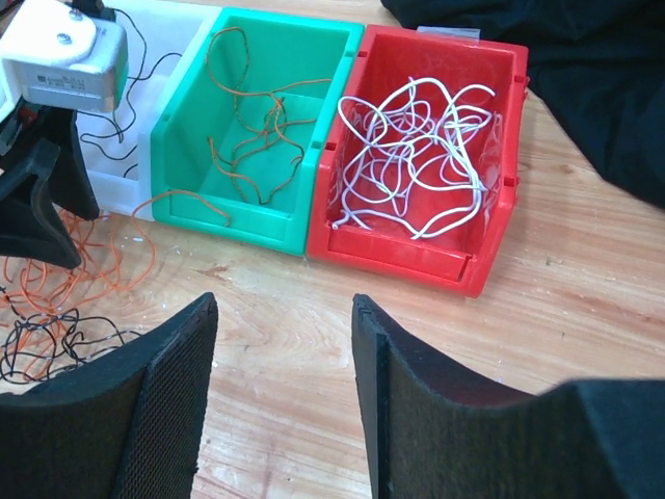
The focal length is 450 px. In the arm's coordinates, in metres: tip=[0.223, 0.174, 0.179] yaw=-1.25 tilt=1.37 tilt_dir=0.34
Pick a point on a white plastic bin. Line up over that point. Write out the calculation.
White plastic bin: at (174, 25)
Where the gripper would land: (318, 398)
Offset right in the image ~ -0.115 m
Offset up in the image ~ 0.297 m
Image right, in the arm's axes = (cos(yaw), sin(yaw)) = (cos(-1.25), sin(-1.25)) = (0.315, -0.949)
Image up, in the arm's axes = (-sin(yaw), cos(yaw)) = (0.949, 0.315)
Move = offset right * image right + offset up * image up = -0.115 * (0.315, -0.949) + 0.297 * (0.949, 0.315) = (0.246, 0.203) m
New position = tip + move = (0.223, 0.174) + (0.246, 0.203) = (0.469, 0.377) m
Length of the move = sqrt(0.246**2 + 0.203**2) = 0.319 m
Lined up before the move (within 0.02 m)? 0.319 >= 0.02, so no
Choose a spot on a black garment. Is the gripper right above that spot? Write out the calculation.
Black garment: at (639, 61)
Where the gripper would land: (318, 398)
Offset right in the image ~ 0.283 m
Offset up in the image ~ 0.267 m
Image right, in the arm's axes = (cos(yaw), sin(yaw)) = (cos(-1.25), sin(-1.25)) = (0.315, -0.949)
Image up, in the arm's axes = (-sin(yaw), cos(yaw)) = (0.949, 0.315)
Move = offset right * image right + offset up * image up = 0.283 * (0.315, -0.949) + 0.267 * (0.949, 0.315) = (0.343, -0.184) m
New position = tip + move = (0.223, 0.174) + (0.343, -0.184) = (0.566, -0.010) m
Length of the move = sqrt(0.343**2 + (-0.184)**2) = 0.389 m
Lined up (within 0.02 m)? 0.389 >= 0.02, so no
